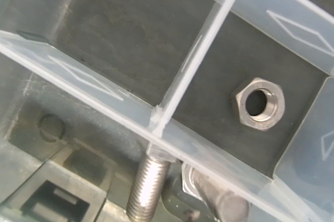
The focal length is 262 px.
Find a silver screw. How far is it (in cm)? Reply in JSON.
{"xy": [145, 188], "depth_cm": 13.1}
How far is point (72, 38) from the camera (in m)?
0.144
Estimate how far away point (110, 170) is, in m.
0.151
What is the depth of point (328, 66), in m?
0.130
